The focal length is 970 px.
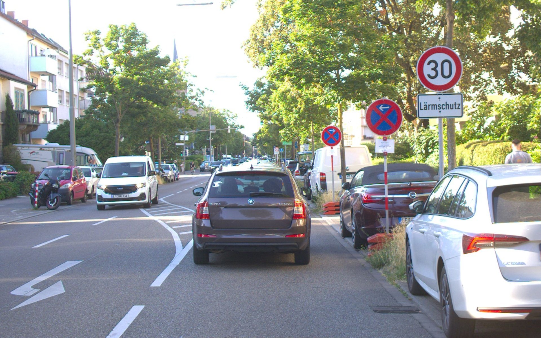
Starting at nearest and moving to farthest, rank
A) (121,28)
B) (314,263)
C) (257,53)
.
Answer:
(314,263) → (257,53) → (121,28)

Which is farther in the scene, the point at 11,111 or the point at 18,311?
the point at 11,111

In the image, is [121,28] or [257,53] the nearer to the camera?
[257,53]

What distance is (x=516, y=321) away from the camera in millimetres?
7259

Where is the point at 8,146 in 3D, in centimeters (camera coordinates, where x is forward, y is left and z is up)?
(7026, 1894, 139)

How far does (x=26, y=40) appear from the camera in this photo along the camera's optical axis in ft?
259

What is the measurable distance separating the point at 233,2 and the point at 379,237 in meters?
24.1

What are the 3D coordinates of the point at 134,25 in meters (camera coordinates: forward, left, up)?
(52.29, 7.26, 7.52)

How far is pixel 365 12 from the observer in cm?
3009

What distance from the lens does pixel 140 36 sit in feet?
174

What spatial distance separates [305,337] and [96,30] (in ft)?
150

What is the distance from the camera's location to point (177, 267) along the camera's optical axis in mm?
14066

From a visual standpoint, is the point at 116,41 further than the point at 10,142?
No

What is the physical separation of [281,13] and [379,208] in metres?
19.1

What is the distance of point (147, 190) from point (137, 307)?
22.6m

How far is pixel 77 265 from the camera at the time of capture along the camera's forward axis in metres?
14.4

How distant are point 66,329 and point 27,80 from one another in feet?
219

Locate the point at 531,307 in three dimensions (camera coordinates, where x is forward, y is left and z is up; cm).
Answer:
(723, -197, -106)

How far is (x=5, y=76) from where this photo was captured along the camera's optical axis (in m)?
67.9

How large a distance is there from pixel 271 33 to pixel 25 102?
135 ft

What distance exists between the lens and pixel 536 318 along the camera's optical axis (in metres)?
7.21

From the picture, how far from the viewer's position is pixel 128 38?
5293 cm

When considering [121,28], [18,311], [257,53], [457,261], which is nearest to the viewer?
[457,261]
